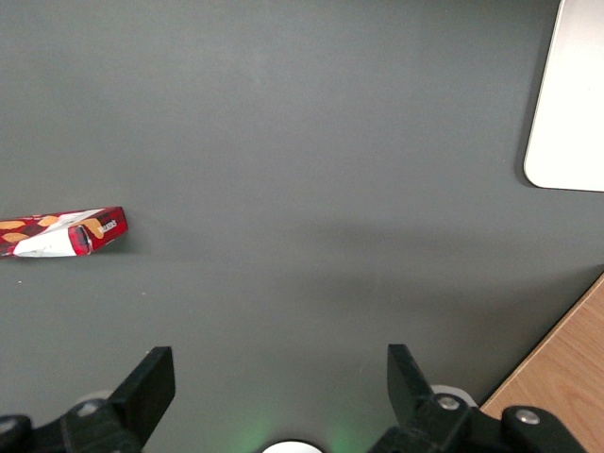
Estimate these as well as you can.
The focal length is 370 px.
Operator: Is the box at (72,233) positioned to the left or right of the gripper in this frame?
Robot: Going by the photo, left.
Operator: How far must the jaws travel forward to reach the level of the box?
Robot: Approx. 32.1 cm.
